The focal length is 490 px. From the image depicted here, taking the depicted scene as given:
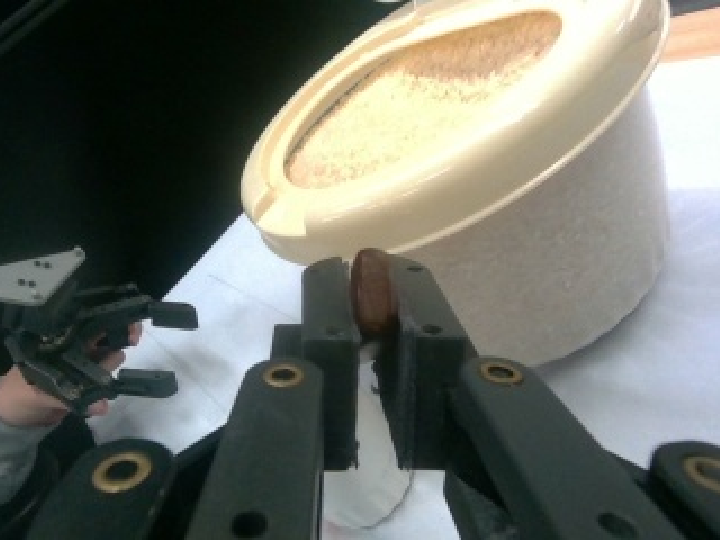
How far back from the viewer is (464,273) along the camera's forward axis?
0.654ft

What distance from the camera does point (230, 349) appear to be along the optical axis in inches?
17.14

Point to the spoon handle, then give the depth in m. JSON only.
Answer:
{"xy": [372, 291], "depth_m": 0.094}

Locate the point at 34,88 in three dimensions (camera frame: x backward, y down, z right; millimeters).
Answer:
(-966, -381, -683)

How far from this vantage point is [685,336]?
0.787 ft

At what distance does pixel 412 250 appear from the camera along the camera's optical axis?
18.9 cm

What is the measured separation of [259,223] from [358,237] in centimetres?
6.1

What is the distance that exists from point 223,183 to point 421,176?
1197mm

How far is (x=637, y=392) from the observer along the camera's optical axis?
234 mm

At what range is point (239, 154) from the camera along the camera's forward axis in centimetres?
128.9

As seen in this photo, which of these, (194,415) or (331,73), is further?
(194,415)

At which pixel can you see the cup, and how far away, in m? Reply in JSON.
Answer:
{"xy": [365, 482], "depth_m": 0.231}

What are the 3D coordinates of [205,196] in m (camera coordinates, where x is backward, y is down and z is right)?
(-1.259, -0.193, -0.407)

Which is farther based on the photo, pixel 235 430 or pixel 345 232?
pixel 345 232

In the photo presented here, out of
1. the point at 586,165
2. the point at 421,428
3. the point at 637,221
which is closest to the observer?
the point at 421,428

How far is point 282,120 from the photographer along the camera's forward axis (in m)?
0.286

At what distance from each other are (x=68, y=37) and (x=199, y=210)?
477 mm

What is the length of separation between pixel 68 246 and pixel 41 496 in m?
0.818

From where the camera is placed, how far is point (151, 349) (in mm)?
512
